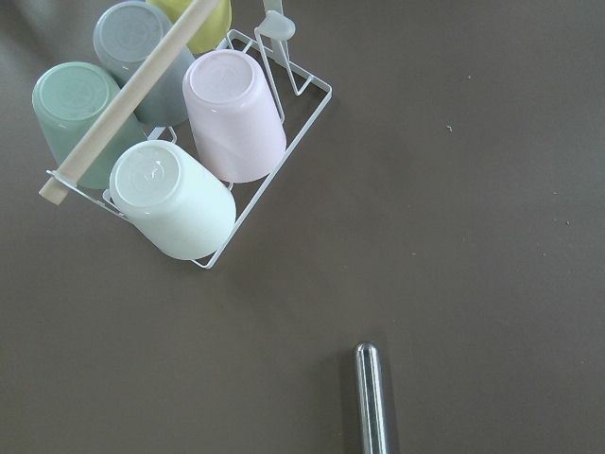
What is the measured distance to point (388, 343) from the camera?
16.55 inches

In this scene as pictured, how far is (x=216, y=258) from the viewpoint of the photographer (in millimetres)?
441

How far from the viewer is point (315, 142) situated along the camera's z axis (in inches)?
18.31

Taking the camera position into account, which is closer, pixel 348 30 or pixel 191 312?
pixel 191 312

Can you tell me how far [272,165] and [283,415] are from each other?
0.765ft

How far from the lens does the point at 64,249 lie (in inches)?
17.79

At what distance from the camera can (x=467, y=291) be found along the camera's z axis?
42.8cm

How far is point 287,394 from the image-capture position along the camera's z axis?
1.364 feet

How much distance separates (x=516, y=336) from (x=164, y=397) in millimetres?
340

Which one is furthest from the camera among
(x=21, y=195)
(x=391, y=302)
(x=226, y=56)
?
(x=21, y=195)

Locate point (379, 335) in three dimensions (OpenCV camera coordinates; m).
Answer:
(0.074, 0.102, 0.422)

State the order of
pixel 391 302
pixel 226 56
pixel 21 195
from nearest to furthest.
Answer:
pixel 226 56 → pixel 391 302 → pixel 21 195

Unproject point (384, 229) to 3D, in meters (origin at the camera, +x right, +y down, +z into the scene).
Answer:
(0.082, 0.000, 0.444)

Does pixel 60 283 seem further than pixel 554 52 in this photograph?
No

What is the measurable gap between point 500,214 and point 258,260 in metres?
0.25

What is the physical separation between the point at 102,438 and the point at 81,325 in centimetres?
10.8

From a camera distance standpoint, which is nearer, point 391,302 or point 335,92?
point 391,302

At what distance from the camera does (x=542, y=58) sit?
474mm

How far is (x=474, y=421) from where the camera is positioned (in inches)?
15.91

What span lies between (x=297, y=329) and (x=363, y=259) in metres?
0.10

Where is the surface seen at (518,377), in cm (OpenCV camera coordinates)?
(20.2, 13.9, 41.1)

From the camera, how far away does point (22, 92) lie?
48.9cm

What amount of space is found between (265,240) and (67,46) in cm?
32.1
